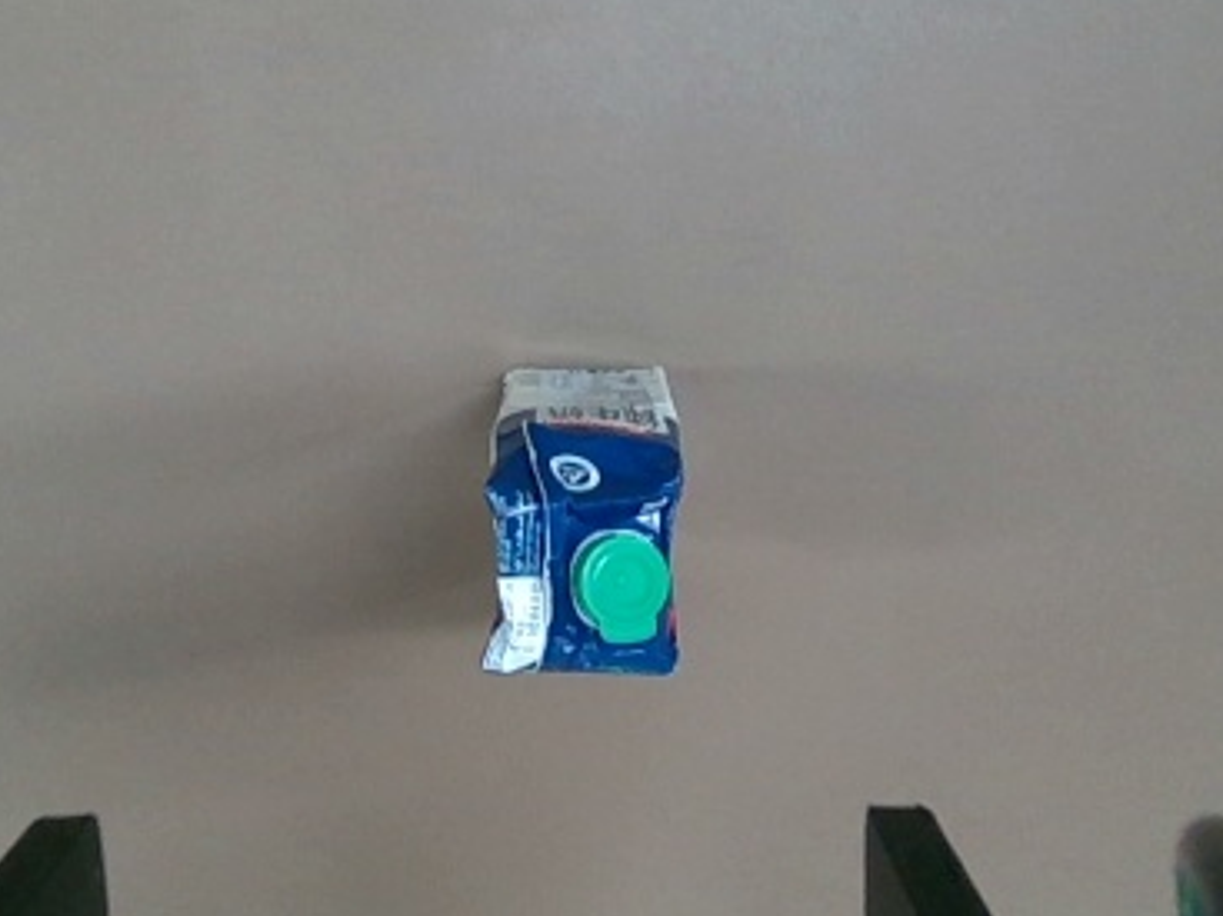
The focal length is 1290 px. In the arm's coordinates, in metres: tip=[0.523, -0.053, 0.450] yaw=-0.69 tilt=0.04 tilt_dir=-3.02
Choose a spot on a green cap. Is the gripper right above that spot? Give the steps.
Green cap: pixel (618, 571)
Where the gripper would land: (562, 352)
Gap right in the image ~ 0.023 m
Gap up in the image ~ -0.045 m
Image right, in the arm's axes = (cos(yaw), sin(yaw)) = (cos(-0.69), sin(-0.69)) = (0.771, -0.637)
Image up, in the arm's axes = (-sin(yaw), cos(yaw)) = (0.637, 0.771)
Move = gap right * image right + gap up * image up = 0.023 * (0.771, -0.637) + (-0.045) * (0.637, 0.771) = (-0.011, -0.049) m
Goal = tip + move = (0.523, -0.053) + (-0.011, -0.049) = (0.512, -0.102) m
Length of the move = sqrt((-0.011)**2 + (-0.049)**2) = 0.050 m
Lined up (within 0.02 m)? 0.050 >= 0.02, so no
